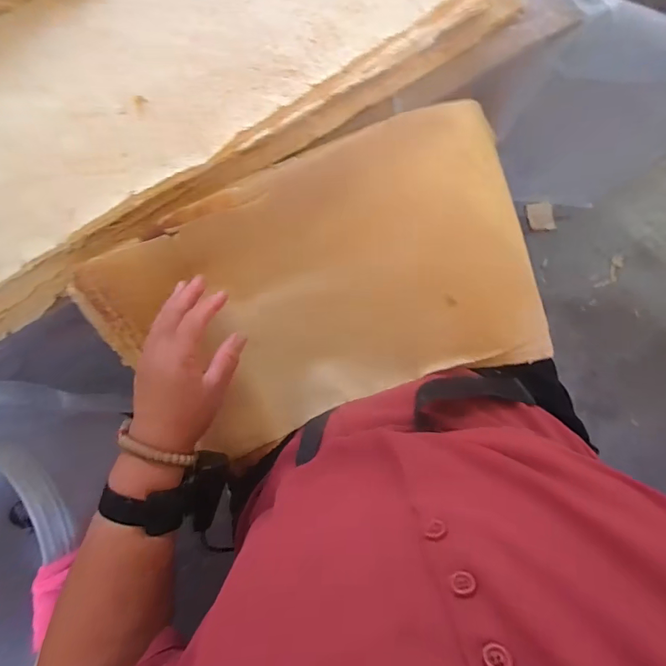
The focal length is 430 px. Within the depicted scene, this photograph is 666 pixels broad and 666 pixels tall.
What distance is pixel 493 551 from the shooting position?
23.2cm

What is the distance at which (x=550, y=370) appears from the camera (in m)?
0.48

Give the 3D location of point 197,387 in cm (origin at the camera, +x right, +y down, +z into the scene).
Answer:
(-11.9, 4.8, 37.9)

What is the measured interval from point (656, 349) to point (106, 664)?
3.308ft

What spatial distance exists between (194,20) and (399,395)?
1.455 ft

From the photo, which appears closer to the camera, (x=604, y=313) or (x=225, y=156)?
(x=225, y=156)

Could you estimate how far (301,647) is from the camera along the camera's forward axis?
21.9cm

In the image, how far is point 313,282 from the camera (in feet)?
1.58

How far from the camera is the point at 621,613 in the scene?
0.19m

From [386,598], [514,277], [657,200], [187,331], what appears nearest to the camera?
[386,598]

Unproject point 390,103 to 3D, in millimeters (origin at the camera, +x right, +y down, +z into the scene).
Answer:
(59, -238, 447)

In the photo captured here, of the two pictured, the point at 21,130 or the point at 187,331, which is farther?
the point at 21,130

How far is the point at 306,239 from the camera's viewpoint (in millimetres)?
472

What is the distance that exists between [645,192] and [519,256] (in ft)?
2.14

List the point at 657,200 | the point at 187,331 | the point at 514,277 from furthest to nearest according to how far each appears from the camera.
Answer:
the point at 657,200 → the point at 514,277 → the point at 187,331

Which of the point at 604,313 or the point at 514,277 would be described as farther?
the point at 604,313

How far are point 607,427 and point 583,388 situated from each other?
0.09 metres

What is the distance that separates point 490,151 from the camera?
1.421 ft

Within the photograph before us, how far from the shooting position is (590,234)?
0.88 m

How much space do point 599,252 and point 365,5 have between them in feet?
2.33

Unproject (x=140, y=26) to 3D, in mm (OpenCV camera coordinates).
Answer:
(-203, -324, 456)

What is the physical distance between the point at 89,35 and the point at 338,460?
51.5 centimetres

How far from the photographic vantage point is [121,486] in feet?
1.18
